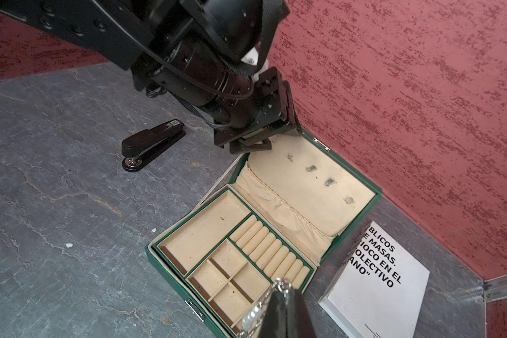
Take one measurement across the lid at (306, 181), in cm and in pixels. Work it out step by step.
Actual size: about 16.6 cm
Edges: (271, 224), (328, 155)
Apparent size = sqrt((328 - 271)^2 + (224 - 155)^2) = 89 px
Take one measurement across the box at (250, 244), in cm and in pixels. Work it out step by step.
Actual size: about 30.2 cm
Edges: (187, 304), (342, 159)
Apparent size = sqrt((342 - 187)^2 + (304 - 159)^2) = 212 px
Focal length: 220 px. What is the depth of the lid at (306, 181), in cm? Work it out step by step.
Distance = focal length * actual size / apparent size = 220 * 16.6 / 89 = 41.0 cm
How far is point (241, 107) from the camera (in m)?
0.234
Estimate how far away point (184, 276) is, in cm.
32.3
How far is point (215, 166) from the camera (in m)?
0.525
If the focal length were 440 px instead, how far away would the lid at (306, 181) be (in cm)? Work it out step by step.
Distance = focal length * actual size / apparent size = 440 * 16.6 / 89 = 82.1 cm
